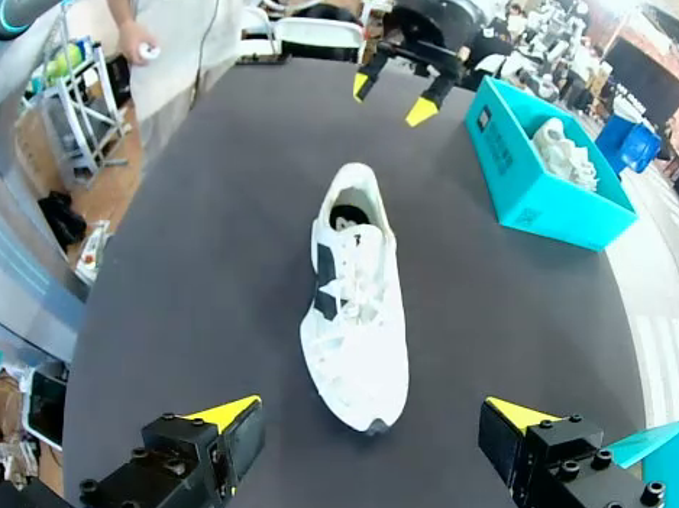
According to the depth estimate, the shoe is 0.29 m from the camera.
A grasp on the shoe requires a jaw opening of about 0.09 m.
